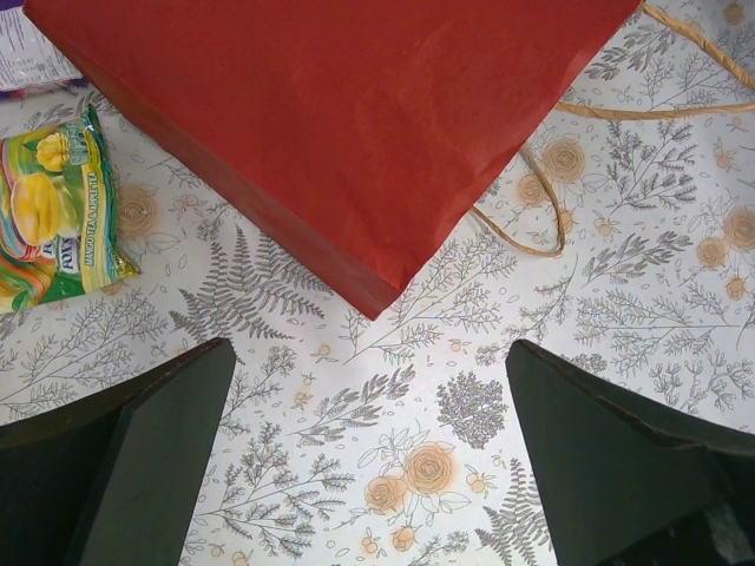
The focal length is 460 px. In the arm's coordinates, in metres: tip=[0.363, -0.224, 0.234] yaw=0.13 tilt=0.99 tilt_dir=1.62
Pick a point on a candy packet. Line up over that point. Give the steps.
Candy packet: at (59, 197)
Going straight down, the gripper lands at: (339, 343)
Gap right in the picture ≈ -0.202 m
Gap up in the picture ≈ 0.103 m
Picture right, in the arm's axes = (cos(yaw), sin(yaw)) = (cos(0.13), sin(0.13)) = (0.992, 0.130)
Picture up, in the arm's axes = (-sin(yaw), cos(yaw)) = (-0.130, 0.992)
Move = gap right × picture right + gap up × picture up = -0.202 × (0.992, 0.130) + 0.103 × (-0.130, 0.992) = (-0.214, 0.076) m
New position = tip + move = (0.363, -0.224) + (-0.214, 0.076) = (0.149, -0.148) m
Distance to move = √((-0.214)² + 0.076²) = 0.227 m
Lined up to begin with (within 0.02 m)? 0.227 ≥ 0.02, so no
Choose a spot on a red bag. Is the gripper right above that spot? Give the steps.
Red bag: at (352, 123)
Going straight down, the gripper lands at: (339, 343)
Gap right in the picture ≈ -0.002 m
Gap up in the picture ≈ 0.108 m
Picture right, in the arm's axes = (cos(yaw), sin(yaw)) = (cos(0.13), sin(0.13)) = (0.992, 0.130)
Picture up, in the arm's axes = (-sin(yaw), cos(yaw)) = (-0.130, 0.992)
Move = gap right × picture right + gap up × picture up = -0.002 × (0.992, 0.130) + 0.108 × (-0.130, 0.992) = (-0.016, 0.107) m
New position = tip + move = (0.363, -0.224) + (-0.016, 0.107) = (0.347, -0.117) m
Distance to move = √((-0.016)² + 0.107²) = 0.108 m
Lined up (within 0.02 m)? 0.108 ≥ 0.02, so no
